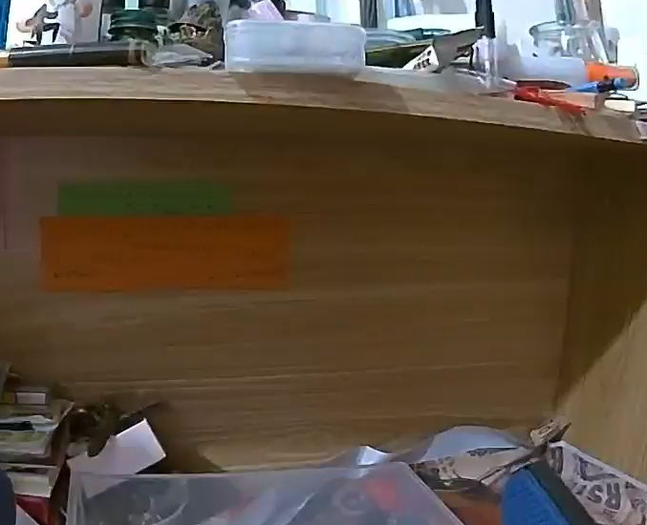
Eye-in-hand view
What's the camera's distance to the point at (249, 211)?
48.9 centimeters
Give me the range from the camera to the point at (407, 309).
55.0 centimeters
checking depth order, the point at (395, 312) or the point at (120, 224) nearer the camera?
the point at (120, 224)
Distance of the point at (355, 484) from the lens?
44.2 centimeters
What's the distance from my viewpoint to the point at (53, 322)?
44.8 centimeters
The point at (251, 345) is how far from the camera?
50.7 centimeters
